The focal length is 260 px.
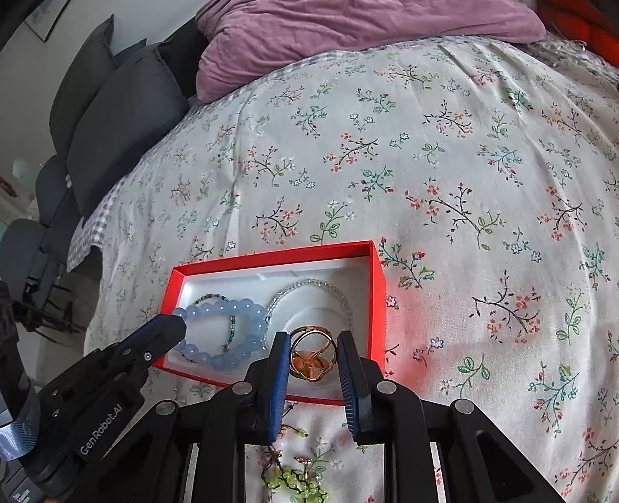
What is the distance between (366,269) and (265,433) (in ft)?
0.373

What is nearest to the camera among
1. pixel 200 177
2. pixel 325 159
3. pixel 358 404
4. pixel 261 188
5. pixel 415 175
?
pixel 358 404

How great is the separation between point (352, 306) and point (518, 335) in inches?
4.61

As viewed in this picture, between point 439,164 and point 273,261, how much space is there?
17.0 cm

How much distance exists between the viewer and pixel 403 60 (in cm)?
26.3

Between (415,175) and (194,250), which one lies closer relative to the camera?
(415,175)

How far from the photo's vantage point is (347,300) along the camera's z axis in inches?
6.08

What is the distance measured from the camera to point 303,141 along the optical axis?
28.2 centimetres

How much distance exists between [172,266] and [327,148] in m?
0.236

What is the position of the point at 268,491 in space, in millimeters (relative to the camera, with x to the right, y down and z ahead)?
(-33, 184, 133)

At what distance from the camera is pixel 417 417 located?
5.9cm

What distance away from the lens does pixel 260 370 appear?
0.089m

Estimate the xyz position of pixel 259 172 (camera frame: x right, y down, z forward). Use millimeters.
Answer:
(-59, -94, 291)

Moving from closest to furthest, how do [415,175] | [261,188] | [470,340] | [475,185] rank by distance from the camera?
[470,340] → [475,185] → [415,175] → [261,188]

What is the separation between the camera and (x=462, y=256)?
0.166 metres

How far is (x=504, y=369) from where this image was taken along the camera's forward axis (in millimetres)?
115

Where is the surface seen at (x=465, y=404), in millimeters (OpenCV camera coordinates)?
(51, 49, 62)

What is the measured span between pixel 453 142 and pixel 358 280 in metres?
0.177

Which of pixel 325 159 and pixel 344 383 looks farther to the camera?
pixel 325 159

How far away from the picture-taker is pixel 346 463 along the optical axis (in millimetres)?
129

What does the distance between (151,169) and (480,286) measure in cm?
59.0

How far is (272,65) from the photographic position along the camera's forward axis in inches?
16.84

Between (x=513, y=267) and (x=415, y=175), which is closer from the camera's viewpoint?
(x=513, y=267)
